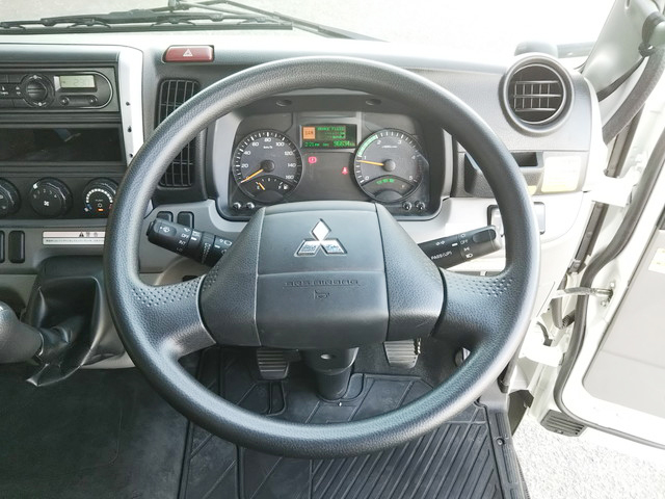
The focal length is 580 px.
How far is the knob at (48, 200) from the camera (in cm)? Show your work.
Edges: (29, 198), (71, 198)
Physical size ≈ 5.1 cm
Size in pixels = 71 − 29 = 42 px
Depth = focal length × physical size / size in pixels = 580 × 5.1 / 42 = 70.4 cm
